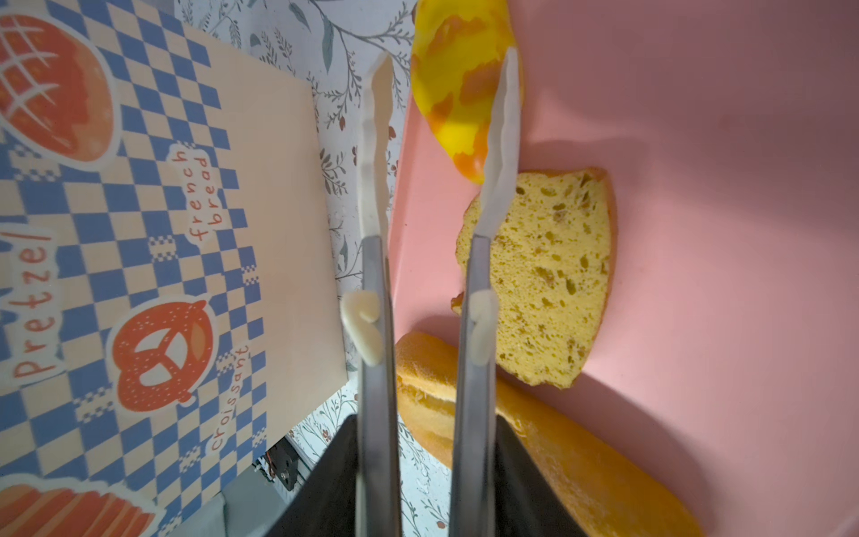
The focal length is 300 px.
> How far would my fingertips travel in a straight line to get to the pink tray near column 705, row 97? Round it.
0.17 metres.
